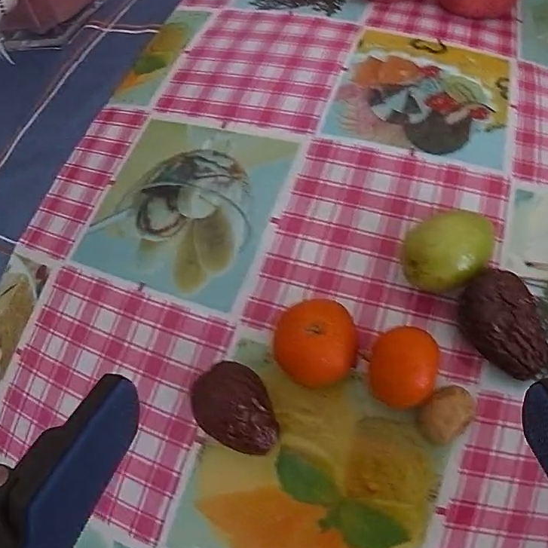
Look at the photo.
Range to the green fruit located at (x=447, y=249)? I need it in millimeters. About 205 mm.
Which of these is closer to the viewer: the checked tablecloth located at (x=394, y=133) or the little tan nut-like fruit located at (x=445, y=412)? The little tan nut-like fruit is in front.
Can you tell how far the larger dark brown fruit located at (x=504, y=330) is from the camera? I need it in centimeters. Estimated at 19.4 cm.
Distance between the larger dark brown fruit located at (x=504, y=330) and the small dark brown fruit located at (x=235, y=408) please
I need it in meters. Close to 0.122 m.
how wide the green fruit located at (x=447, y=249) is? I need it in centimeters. Probably around 3.4 cm.
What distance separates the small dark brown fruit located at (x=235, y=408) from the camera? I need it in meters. The depth is 0.185 m.
